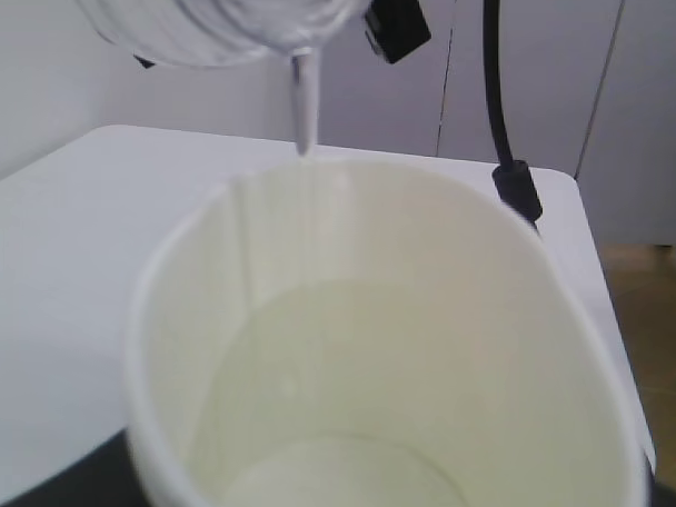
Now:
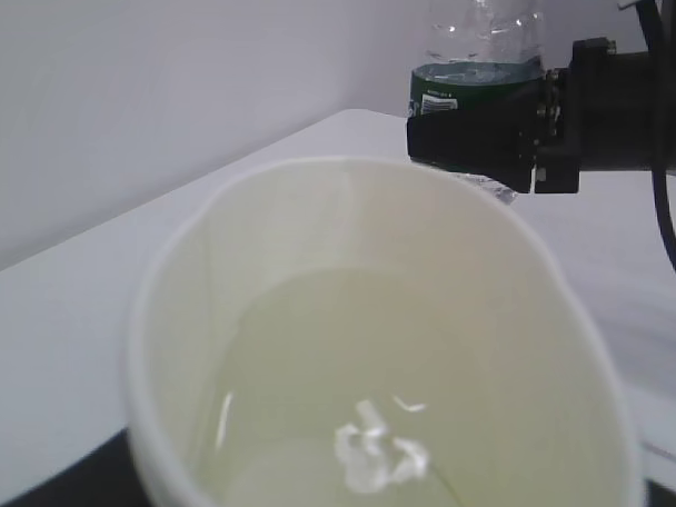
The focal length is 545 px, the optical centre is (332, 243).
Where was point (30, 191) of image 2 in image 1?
out of view
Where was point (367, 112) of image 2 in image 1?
[132, 126]
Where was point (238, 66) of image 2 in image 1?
out of view
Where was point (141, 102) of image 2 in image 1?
out of view
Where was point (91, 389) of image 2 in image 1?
out of view
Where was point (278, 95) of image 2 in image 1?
[7, 120]
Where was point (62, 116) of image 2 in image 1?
out of view
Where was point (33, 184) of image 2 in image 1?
out of view
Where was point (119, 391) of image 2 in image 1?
out of view
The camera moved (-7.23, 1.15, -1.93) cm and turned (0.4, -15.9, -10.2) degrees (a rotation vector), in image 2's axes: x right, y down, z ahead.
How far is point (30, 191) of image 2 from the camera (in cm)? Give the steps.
Match in image 1: out of view, so can't triangulate
Estimated depth ≈ 41.2 cm
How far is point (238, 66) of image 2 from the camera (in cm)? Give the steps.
Match in image 1: out of view, so can't triangulate
Estimated depth ≈ 55.3 cm
